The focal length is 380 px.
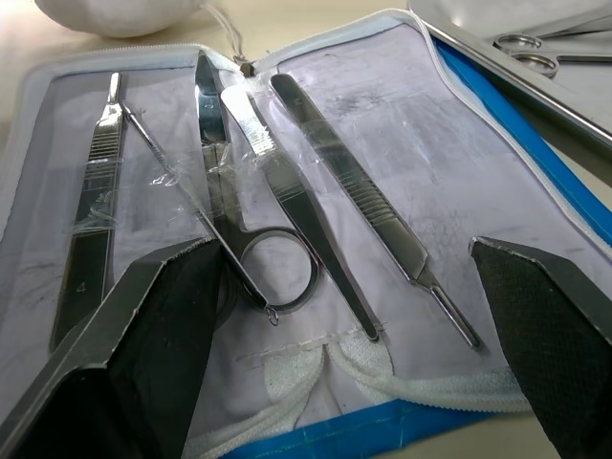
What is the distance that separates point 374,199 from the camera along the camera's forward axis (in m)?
0.112

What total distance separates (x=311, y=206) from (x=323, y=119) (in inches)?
1.52

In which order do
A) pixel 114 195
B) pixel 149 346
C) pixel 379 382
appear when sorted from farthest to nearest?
1. pixel 114 195
2. pixel 379 382
3. pixel 149 346

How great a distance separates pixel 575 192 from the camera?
10.8 centimetres

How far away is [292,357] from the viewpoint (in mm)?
88

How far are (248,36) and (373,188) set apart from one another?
11.9cm

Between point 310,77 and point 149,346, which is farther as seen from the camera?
point 310,77

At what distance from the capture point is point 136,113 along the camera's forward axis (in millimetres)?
139

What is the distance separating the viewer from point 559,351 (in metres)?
0.066

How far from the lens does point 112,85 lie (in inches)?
5.75

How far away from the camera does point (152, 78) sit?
0.151 meters

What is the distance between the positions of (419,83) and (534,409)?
4.47 inches

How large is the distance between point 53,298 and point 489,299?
11.0 cm

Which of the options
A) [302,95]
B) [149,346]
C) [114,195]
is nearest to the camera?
[149,346]

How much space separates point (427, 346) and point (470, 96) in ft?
0.309

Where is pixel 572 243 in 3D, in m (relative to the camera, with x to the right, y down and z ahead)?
(0.071, 0.005, 0.099)

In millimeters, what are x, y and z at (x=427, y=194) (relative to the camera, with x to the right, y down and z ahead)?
(37, -9, 112)

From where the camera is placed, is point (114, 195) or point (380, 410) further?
point (114, 195)

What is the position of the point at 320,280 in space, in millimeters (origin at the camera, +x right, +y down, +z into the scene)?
(4, 15, 100)

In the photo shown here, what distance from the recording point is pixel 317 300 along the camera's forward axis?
9.7 cm

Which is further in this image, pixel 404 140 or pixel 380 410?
pixel 404 140

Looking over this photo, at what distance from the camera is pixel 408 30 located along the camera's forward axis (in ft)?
0.525

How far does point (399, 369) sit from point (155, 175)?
0.303ft
